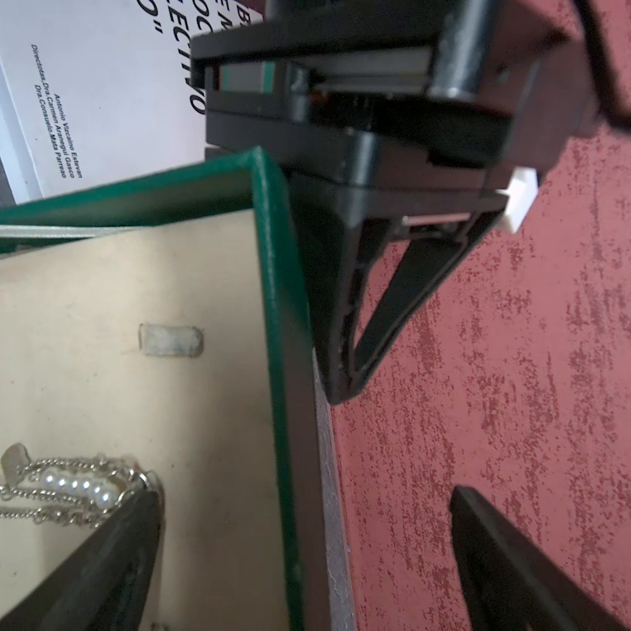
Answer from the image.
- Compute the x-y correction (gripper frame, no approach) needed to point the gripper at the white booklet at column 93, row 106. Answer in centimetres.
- left: 12.0 cm, up: 9.4 cm
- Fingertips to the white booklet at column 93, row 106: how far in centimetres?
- approximately 22.5 cm
